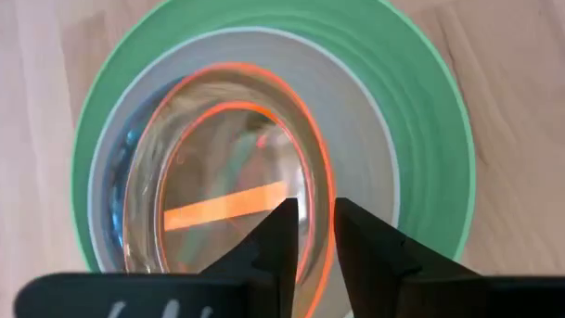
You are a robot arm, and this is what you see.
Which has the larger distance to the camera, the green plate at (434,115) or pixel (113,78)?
I'd go with pixel (113,78).
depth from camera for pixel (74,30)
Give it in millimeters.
I'd say 284 mm.
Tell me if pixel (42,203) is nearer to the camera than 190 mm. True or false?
False
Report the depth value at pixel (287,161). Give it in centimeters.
The depth is 18.4 cm.
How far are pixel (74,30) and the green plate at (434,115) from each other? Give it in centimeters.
~31.8 cm
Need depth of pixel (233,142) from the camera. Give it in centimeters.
19.9 cm.
